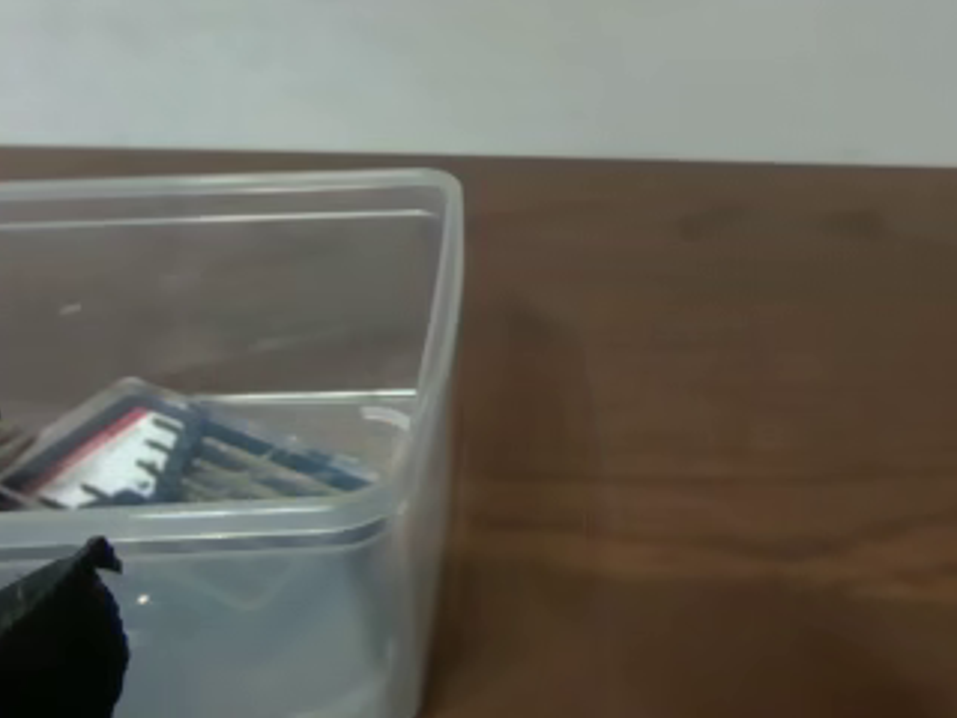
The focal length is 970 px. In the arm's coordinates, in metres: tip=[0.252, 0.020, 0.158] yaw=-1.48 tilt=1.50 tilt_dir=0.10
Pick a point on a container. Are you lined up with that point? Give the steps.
Container: pixel (246, 288)
Where the gripper would land if it went straight down: below the picture
Offset right in the picture ≈ -0.138 m
Offset up in the picture ≈ 0.271 m
Picture right, in the arm's axes = (cos(yaw), sin(yaw)) = (cos(-1.48), sin(-1.48)) = (0.091, -0.996)
Picture up, in the arm's axes = (-sin(yaw), cos(yaw)) = (0.996, 0.091)
Move = offset right · picture right + offset up · picture up = -0.138 · (0.091, -0.996) + 0.271 · (0.996, 0.091) = (0.257, 0.162) m
Target = tip + move = (0.252, 0.020) + (0.257, 0.162) = (0.509, 0.182) m
Length of the move = √(0.257² + 0.162²) = 0.304 m
Lined up (within 0.02 m)? 0.304 ≥ 0.02, so no
